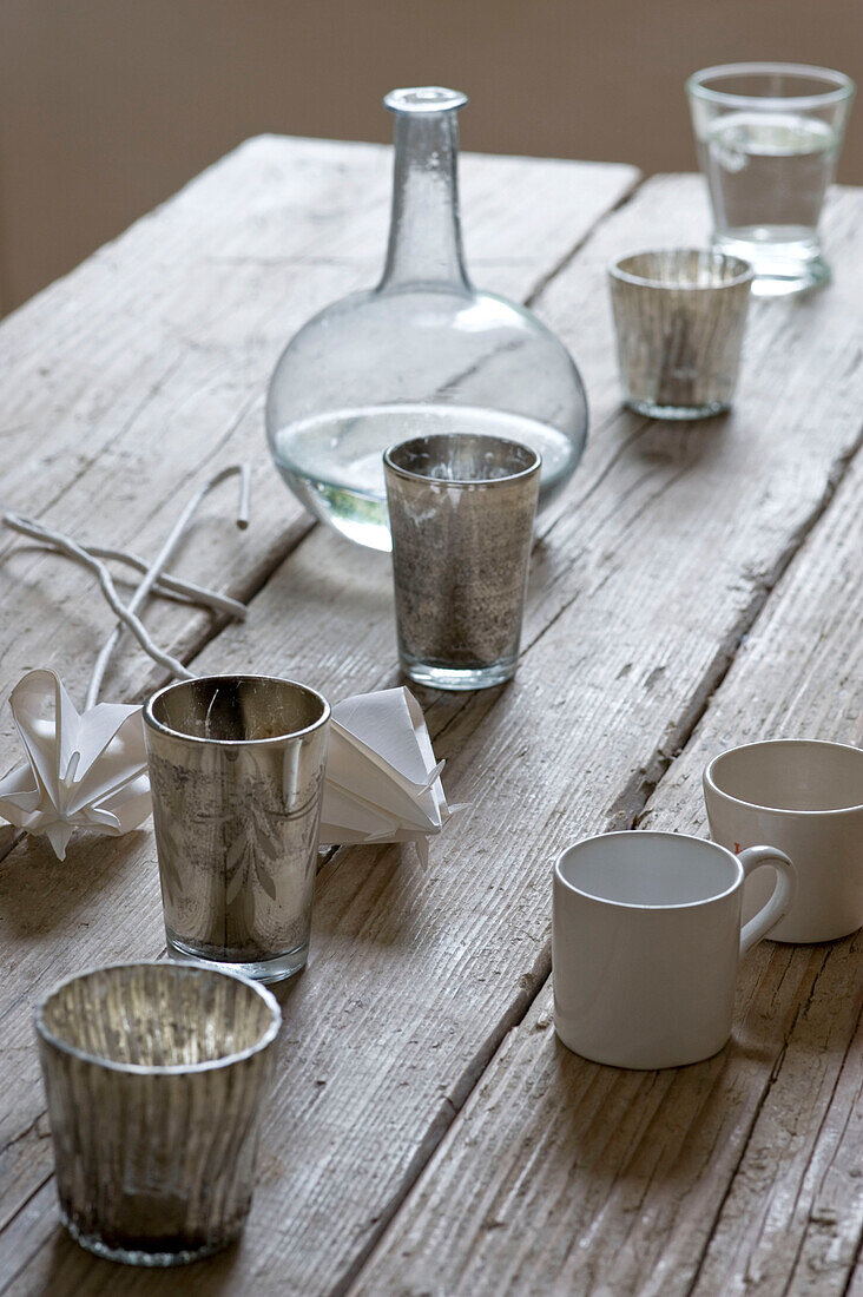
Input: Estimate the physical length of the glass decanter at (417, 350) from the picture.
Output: 0.246 metres
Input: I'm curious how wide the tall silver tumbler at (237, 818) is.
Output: 0.061 metres
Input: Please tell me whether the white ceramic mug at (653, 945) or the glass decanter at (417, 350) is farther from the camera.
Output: The glass decanter
